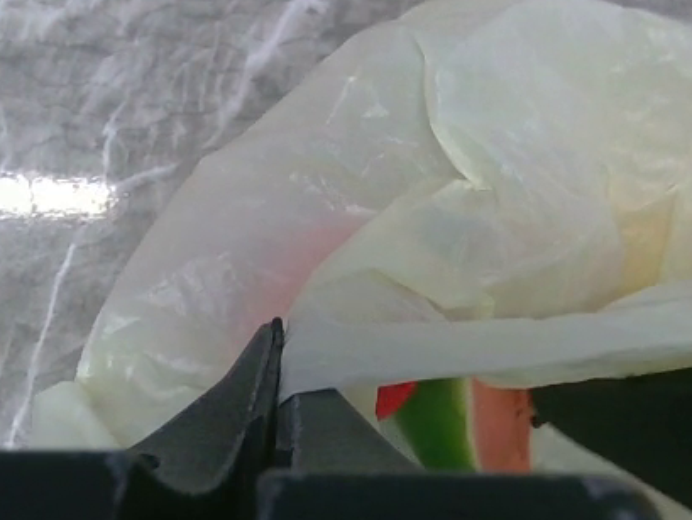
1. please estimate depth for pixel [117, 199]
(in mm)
Roughly 241mm.
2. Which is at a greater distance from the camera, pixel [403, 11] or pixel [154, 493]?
Pixel [403, 11].
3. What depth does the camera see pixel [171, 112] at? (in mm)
Roughly 247mm.
